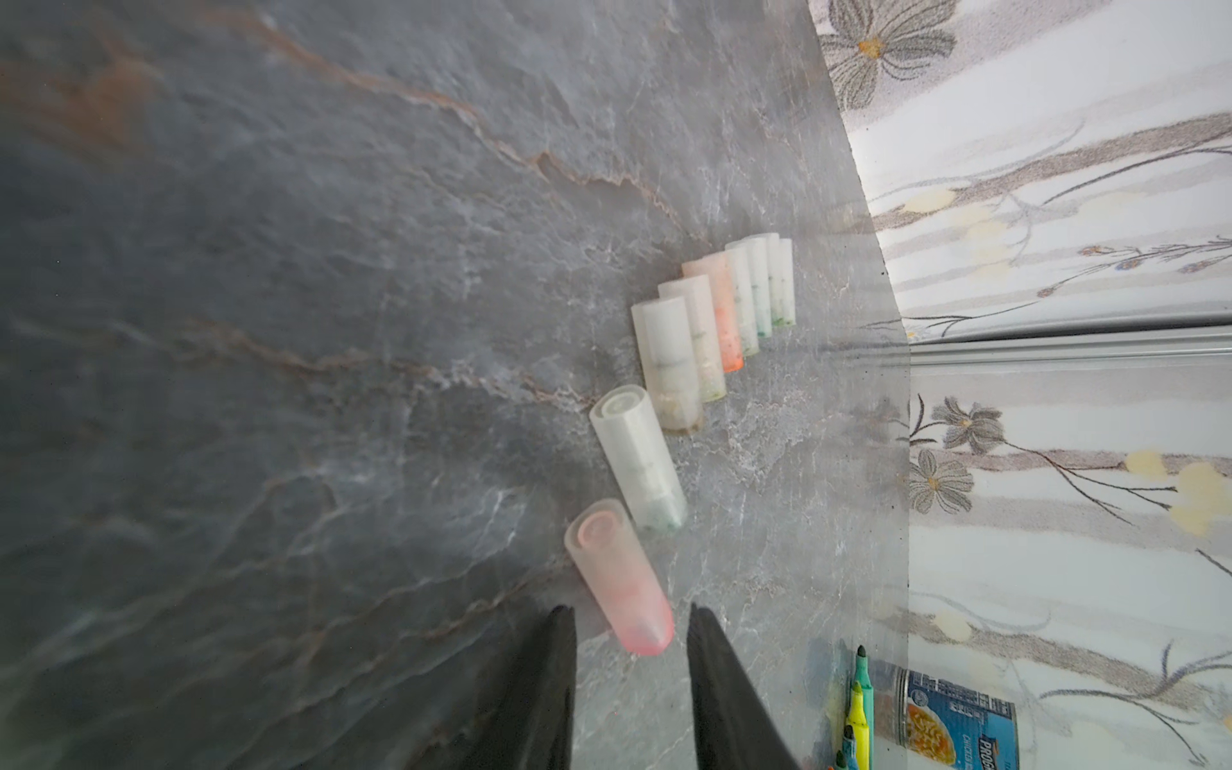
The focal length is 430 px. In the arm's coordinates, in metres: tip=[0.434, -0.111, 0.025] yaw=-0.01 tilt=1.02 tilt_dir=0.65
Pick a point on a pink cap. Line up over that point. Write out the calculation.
Pink cap: at (620, 579)
Where the gripper would land: (576, 611)
Offset right in the picture ≈ 0.007 m
Offset up in the picture ≈ 0.007 m
Picture right, in the arm's axes = (cos(yaw), sin(yaw)) = (cos(-0.01), sin(-0.01)) = (1.000, -0.010)
Picture up, in the arm's axes = (-sin(yaw), cos(yaw)) = (0.010, 1.000)
Move = offset right · picture right + offset up · picture up = 0.007 · (1.000, -0.010) + 0.007 · (0.010, 1.000) = (0.007, 0.007) m
New position = tip + move = (0.434, -0.111) + (0.007, 0.007) = (0.441, -0.104) m
Distance to move = √(0.007² + 0.007²) = 0.010 m
Lined up to begin with (within 0.02 m)? 0.010 < 0.02, so yes
